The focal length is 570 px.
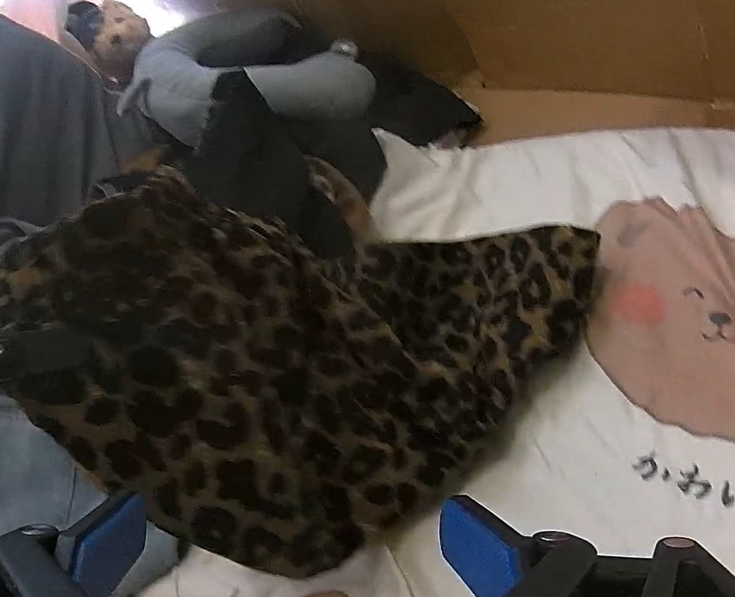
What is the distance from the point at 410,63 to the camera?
2.353ft

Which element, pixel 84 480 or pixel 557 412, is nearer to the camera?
pixel 557 412

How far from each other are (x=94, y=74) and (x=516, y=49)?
20.09 inches

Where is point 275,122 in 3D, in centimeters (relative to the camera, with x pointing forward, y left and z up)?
(52.8, 8.4, 17.0)

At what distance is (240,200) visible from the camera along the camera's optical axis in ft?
1.523

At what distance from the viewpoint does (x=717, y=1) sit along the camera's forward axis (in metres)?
0.403

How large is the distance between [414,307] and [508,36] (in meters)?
0.392

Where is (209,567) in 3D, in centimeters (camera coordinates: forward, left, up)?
(38.7, 11.6, -20.3)

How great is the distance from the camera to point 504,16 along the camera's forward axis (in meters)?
0.592

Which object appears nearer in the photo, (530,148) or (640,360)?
(640,360)

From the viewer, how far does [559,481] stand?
1.054 feet

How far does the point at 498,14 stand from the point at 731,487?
54.1cm

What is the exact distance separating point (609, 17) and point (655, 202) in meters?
0.229

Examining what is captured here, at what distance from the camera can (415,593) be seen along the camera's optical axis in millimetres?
311

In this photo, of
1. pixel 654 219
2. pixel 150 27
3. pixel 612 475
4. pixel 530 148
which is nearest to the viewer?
pixel 612 475

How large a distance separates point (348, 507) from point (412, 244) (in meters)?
0.210

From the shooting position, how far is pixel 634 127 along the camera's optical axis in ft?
1.716

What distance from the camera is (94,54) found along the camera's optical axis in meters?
0.639

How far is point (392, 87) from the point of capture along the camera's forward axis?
0.670 m

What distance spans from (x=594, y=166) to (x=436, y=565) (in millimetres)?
360

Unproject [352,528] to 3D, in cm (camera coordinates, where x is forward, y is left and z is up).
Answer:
(31.4, 0.7, -13.2)

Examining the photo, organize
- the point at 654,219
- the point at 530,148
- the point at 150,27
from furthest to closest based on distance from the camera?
the point at 150,27, the point at 530,148, the point at 654,219

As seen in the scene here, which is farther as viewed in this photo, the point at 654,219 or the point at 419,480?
the point at 654,219
